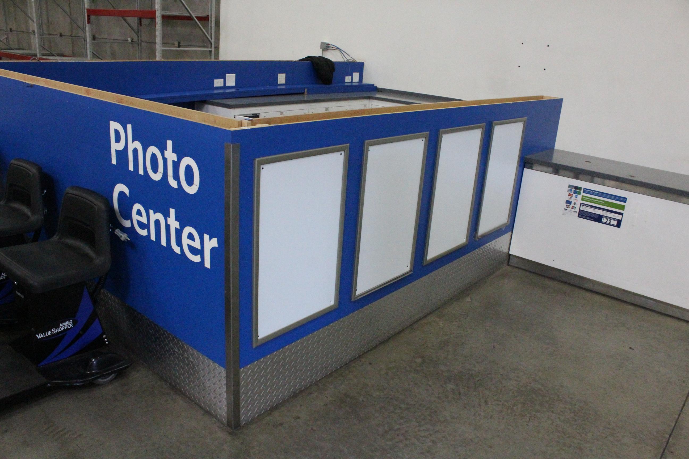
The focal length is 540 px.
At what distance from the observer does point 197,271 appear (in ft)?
6.11

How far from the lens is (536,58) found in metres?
4.39

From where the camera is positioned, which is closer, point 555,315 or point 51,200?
point 51,200

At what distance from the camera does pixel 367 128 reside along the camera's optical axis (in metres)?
2.11

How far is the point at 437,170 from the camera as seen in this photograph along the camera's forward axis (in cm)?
261

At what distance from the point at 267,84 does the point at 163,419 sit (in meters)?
3.50

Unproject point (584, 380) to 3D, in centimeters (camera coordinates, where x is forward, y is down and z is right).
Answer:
(240, 67, 107)

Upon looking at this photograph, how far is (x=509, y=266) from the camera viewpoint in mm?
3684

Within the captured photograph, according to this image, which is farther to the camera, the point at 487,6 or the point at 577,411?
the point at 487,6

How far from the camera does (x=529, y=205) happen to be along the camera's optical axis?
3.47m

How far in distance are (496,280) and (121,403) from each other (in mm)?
2300

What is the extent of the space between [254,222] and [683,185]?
2.55m

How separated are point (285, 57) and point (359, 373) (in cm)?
476

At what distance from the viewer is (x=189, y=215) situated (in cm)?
182

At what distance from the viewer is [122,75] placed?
3648 millimetres

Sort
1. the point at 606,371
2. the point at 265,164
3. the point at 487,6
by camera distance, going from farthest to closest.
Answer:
the point at 487,6
the point at 606,371
the point at 265,164

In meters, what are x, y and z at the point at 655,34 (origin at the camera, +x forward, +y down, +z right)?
(3.80, -1.38, 2.19)

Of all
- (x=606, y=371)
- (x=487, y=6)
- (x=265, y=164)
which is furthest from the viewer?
(x=487, y=6)

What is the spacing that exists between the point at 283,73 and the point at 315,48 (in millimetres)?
1203

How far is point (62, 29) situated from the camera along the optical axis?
890cm

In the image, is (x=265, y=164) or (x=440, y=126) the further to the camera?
(x=440, y=126)

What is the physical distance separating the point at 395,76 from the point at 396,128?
3.36m

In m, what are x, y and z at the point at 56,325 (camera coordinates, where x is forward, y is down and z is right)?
(2.01, 0.36, -1.08)
